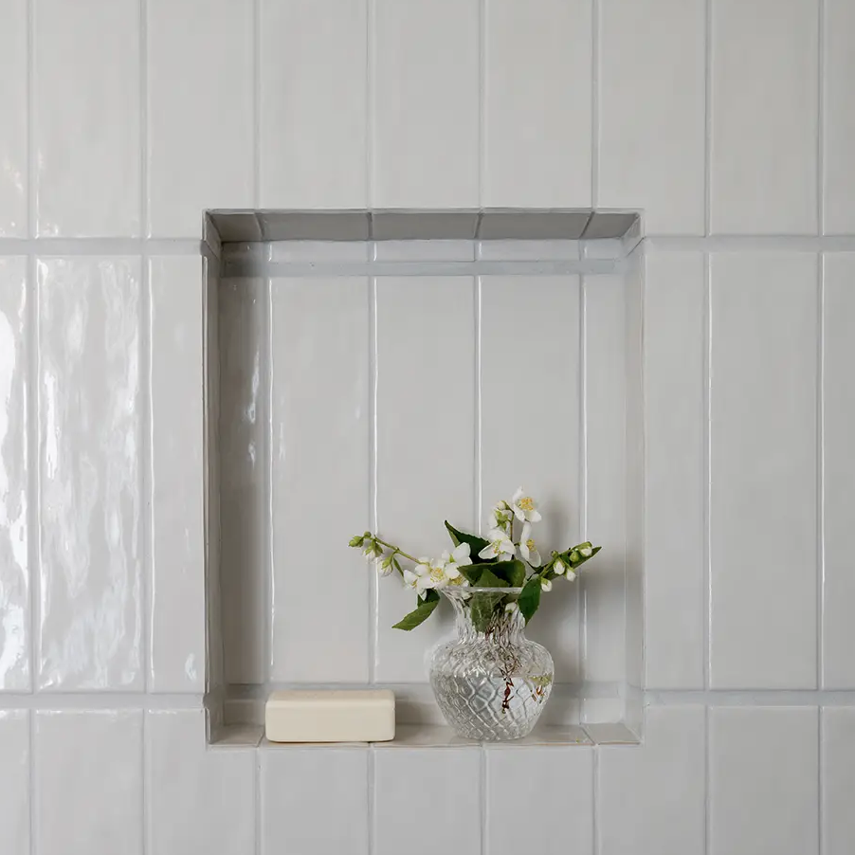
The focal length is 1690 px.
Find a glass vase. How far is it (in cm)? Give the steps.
Position in the image: (490, 668)
Opposite edges: (477, 589), (500, 740)
Size in pixels = sqrt((500 - 477)^2 + (740 - 589)^2) = 153 px
Real size ≈ 10.2 cm
Distance from the camera = focal length * real size / size in pixels = 1690 * 10.2 / 153 = 112.7 cm
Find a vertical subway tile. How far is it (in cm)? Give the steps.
Position in the image: (675, 469)
Opposite edges: (675, 256), (675, 686)
Size in pixels = 686 - 256 = 430 px
Real size ≈ 28.1 cm
Distance from the camera = focal length * real size / size in pixels = 1690 * 28.1 / 430 = 110.4 cm
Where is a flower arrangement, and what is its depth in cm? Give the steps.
Position in the image: (480, 566)
Opposite edges: (350, 546), (599, 549)
Size in pixels = sqrt((599 - 350)^2 + (549 - 546)^2) = 249 px
Real size ≈ 16.7 cm
Distance from the camera = focal length * real size / size in pixels = 1690 * 16.7 / 249 = 113.3 cm
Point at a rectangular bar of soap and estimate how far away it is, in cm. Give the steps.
Position in the image: (331, 717)
Opposite edges: (265, 718), (393, 715)
Size in pixels = sqrt((393 - 265)^2 + (718 - 715)^2) = 128 px
Real size ≈ 8.4 cm
Distance from the camera = focal length * real size / size in pixels = 1690 * 8.4 / 128 = 110.9 cm
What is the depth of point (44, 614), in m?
1.106
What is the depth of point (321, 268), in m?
1.178
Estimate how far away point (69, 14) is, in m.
1.092
